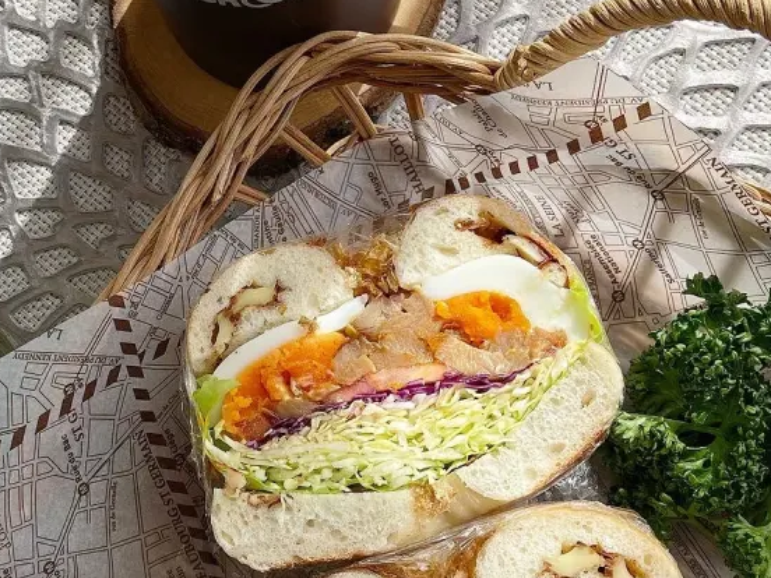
Measured from the camera, the wooden coaster at x=207, y=95 is 51.9 cm away.
A string stretched from the curly parsley sprig at x=743, y=433 to the wooden coaster at x=207, y=95 would measure 16.5 cm.
